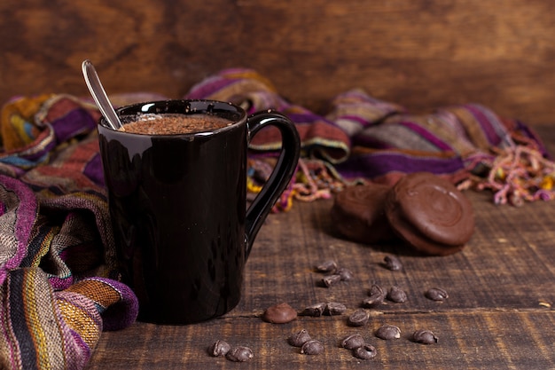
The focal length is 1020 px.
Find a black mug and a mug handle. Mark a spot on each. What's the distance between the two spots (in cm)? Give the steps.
Black mug: at (188, 207), depth ≈ 54.9 cm
Mug handle: at (277, 173), depth ≈ 60.4 cm
Offset in the image plane ≈ 5.1 cm
Depth offset = 60.4 − 54.9 = 5.5 cm
Total distance = √(offset in the image plane² + depth offset²) = √(5.1² + 5.5²) = 7.5 cm
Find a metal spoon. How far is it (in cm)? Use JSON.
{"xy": [100, 95], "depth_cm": 55.3}
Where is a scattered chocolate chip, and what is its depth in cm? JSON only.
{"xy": [279, 314], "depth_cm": 58.1}
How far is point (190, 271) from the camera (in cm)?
56.5
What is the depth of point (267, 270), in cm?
64.6
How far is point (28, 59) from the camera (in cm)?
93.4
